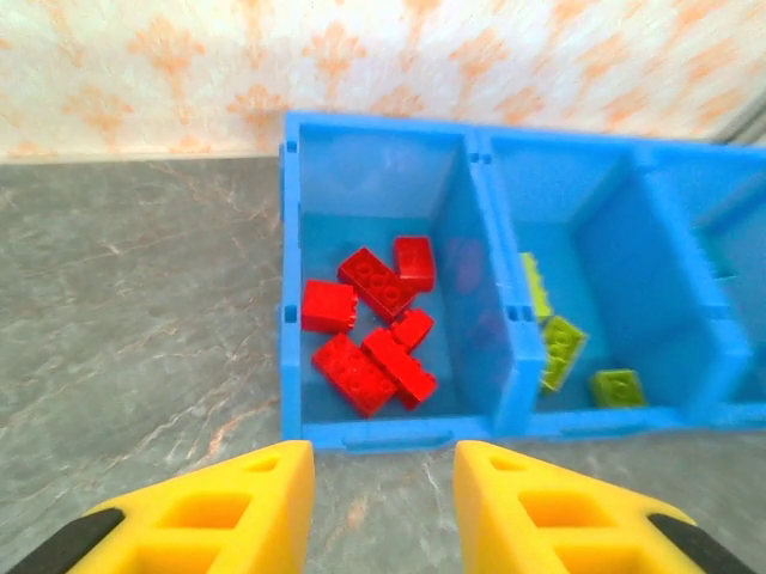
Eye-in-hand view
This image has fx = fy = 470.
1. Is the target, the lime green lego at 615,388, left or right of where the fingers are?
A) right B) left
A
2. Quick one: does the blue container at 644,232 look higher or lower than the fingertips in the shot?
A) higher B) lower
A
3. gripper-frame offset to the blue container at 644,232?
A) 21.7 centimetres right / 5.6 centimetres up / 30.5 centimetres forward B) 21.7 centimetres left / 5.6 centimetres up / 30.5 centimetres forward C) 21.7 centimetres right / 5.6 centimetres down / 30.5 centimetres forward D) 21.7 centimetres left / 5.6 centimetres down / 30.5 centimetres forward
C
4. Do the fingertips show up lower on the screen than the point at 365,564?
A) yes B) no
B
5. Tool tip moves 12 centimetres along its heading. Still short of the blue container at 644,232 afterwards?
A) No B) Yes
B
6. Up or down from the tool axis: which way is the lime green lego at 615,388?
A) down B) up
A
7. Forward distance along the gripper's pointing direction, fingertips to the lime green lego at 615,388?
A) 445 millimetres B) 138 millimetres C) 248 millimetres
C
